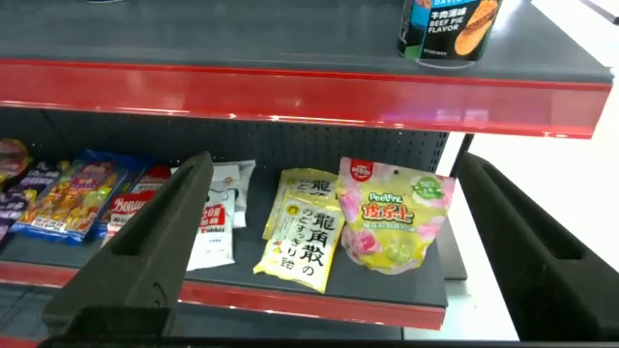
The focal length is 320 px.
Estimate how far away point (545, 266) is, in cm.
7.6
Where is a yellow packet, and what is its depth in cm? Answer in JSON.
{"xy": [302, 245], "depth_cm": 59.5}
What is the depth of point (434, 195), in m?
0.471
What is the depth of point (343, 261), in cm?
59.6
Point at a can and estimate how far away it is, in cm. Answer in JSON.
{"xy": [446, 27], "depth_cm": 21.3}
